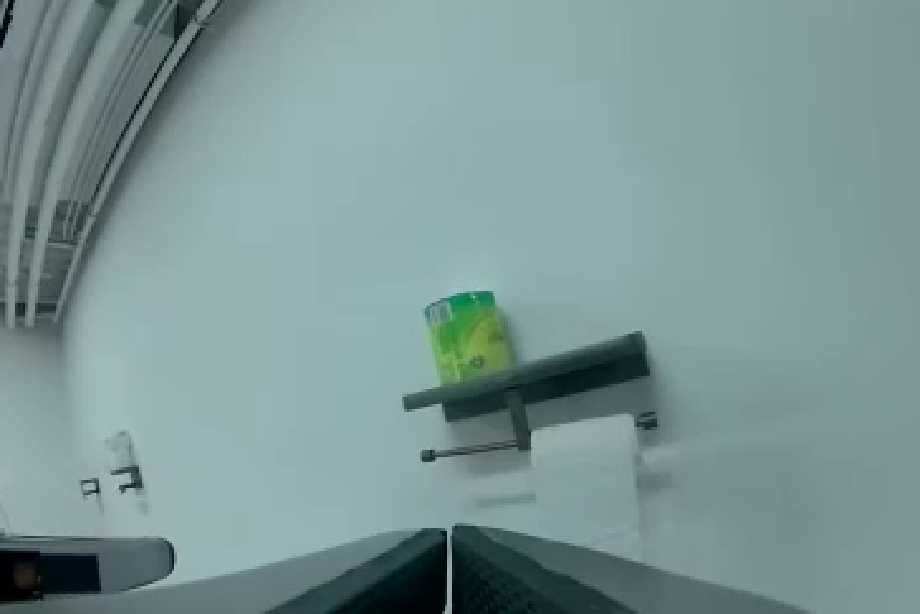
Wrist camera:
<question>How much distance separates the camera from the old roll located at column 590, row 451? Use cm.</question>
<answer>35.7 cm</answer>
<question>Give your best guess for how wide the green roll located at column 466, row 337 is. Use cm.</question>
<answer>9.3 cm</answer>
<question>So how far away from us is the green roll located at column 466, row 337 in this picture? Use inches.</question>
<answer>17.2 in</answer>
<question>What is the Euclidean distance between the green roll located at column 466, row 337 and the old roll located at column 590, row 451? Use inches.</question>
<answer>7.2 in</answer>
